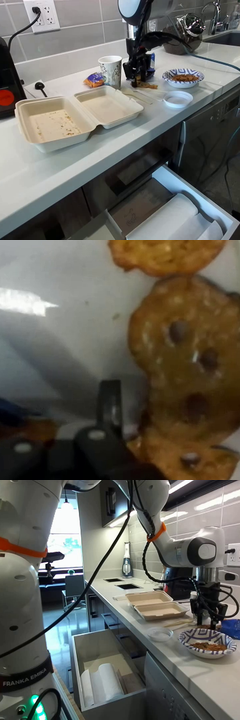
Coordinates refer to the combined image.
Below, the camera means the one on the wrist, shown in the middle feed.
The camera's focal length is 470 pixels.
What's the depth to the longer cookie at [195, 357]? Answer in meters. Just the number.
0.161

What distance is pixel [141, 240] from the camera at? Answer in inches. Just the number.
5.9

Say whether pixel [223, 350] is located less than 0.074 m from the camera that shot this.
Nope.

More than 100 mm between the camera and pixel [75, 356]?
Yep.

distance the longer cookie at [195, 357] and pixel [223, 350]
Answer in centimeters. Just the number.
1.0

